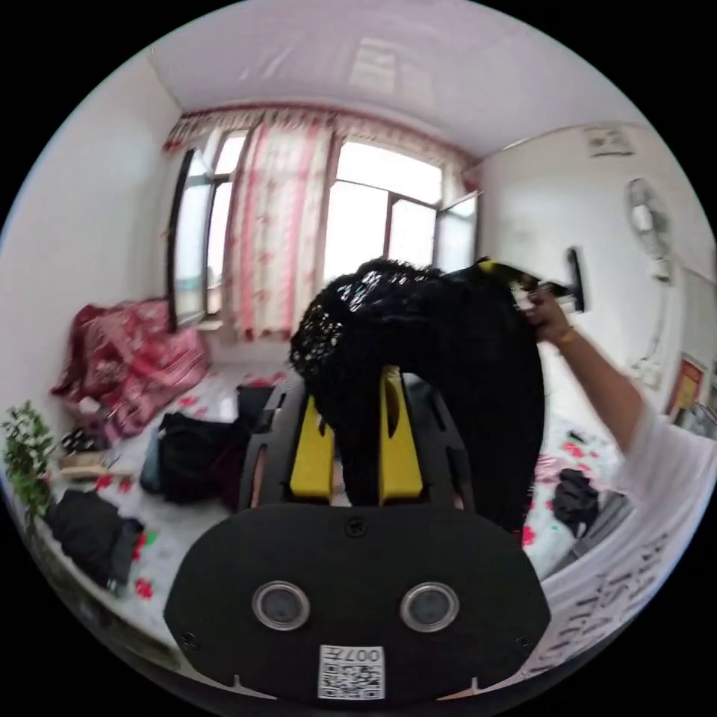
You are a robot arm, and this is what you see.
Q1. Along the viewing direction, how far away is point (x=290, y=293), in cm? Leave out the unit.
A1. 227.2

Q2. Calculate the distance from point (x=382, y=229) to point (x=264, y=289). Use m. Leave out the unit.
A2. 1.728

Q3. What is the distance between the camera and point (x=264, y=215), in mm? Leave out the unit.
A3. 1862

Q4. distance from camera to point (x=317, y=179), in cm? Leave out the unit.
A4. 188.3

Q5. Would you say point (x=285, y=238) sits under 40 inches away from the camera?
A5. No

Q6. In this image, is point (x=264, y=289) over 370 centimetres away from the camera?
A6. No

